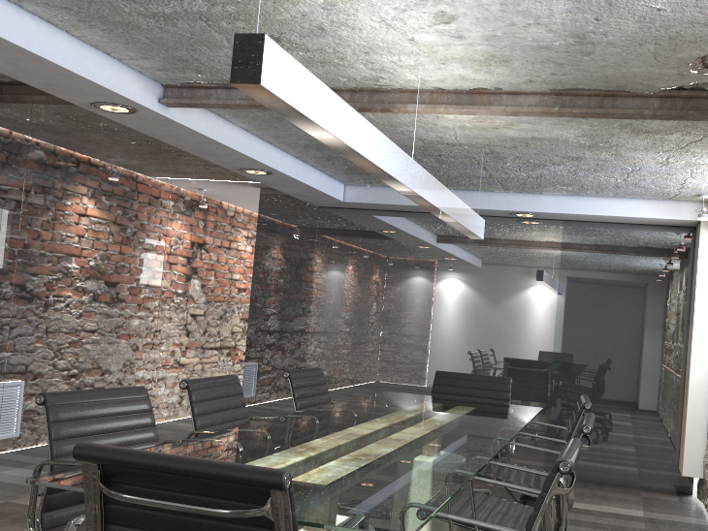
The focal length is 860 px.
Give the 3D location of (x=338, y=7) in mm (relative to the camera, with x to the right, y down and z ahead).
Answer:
(-48, -852, 2868)

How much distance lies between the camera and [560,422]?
6.56 meters

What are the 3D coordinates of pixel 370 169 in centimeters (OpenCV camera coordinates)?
(5, -32, 286)

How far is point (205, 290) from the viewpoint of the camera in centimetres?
665

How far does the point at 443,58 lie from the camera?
10.8ft

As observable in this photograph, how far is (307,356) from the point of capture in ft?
23.8

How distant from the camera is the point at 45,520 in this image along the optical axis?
2513mm

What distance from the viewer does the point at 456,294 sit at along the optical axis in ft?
22.7

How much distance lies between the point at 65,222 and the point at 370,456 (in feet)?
9.86

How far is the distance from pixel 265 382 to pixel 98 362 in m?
2.16

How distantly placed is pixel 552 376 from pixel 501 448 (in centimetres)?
369

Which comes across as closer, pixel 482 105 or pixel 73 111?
pixel 482 105

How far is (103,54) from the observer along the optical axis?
146 inches

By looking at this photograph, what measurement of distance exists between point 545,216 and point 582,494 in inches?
82.6

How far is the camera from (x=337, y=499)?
2.01m

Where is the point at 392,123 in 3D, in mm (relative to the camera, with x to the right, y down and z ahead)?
(202, -741, 4505)

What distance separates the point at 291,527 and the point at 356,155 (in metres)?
1.28

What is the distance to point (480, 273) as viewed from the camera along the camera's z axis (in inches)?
270

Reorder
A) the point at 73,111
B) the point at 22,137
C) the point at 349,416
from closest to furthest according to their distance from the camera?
the point at 349,416 → the point at 22,137 → the point at 73,111

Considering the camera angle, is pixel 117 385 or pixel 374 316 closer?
pixel 117 385

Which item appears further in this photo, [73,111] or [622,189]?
[622,189]

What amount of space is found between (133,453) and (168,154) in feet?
14.7

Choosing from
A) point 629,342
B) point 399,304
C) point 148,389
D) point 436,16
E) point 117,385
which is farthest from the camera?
point 399,304
